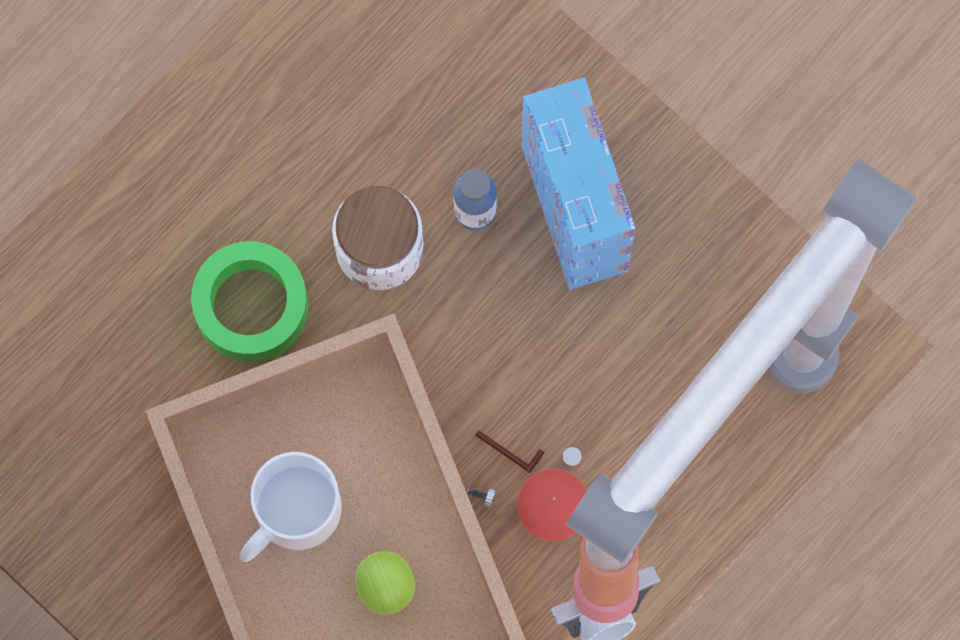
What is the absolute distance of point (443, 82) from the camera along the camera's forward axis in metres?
4.023

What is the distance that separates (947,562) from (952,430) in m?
0.164

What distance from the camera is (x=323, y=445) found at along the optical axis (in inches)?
155.53

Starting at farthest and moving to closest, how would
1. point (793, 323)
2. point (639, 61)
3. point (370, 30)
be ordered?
point (639, 61) > point (370, 30) > point (793, 323)

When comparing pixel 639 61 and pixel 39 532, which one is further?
pixel 639 61

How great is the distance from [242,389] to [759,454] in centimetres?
51.5

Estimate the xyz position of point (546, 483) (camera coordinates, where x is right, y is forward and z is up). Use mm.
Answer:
(65, 3884, -159)

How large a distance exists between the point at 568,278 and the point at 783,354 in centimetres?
22.5

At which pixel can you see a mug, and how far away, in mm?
(293, 504), 3935 mm

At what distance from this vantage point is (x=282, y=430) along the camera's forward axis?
3.953 metres

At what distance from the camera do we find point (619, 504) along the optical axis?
3.398 metres

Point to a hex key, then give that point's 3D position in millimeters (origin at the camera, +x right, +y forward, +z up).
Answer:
(511, 455), at (31, 3945, -134)

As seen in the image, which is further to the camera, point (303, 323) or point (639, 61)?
point (639, 61)

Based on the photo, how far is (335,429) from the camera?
3.954 m

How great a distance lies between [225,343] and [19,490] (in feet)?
0.827

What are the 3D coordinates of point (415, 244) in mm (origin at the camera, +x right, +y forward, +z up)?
(-63, 3901, 74)

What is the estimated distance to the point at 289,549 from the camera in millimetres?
3931

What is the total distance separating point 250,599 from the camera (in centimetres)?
392.2

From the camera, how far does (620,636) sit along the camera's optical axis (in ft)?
12.022
